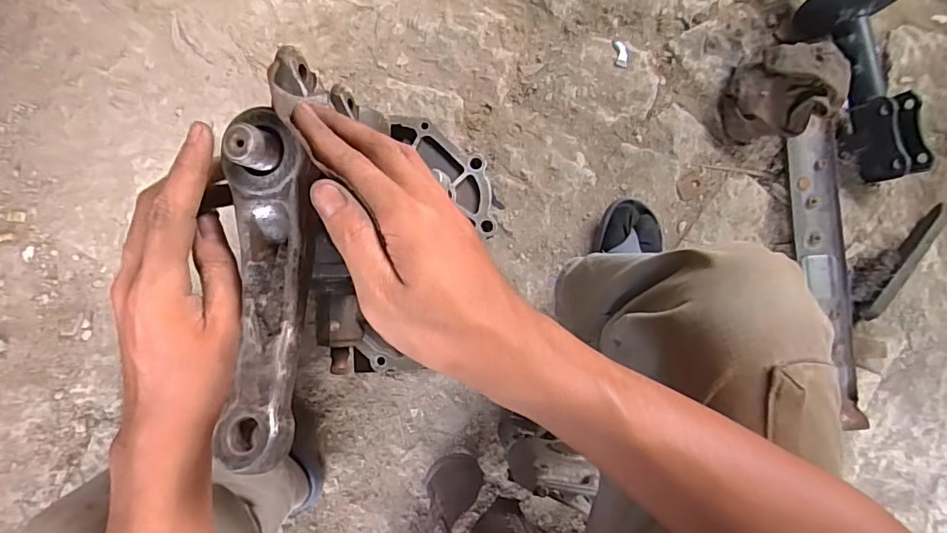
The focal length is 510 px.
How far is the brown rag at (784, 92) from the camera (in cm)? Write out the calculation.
Endpoints: (720, 94), (848, 94)
Real size ≈ 19.9 cm
Size in pixels = 848 − 720 = 128 px
Depth = focal length × real size / size in pixels = 510 × 19.9 / 128 = 79.3 cm
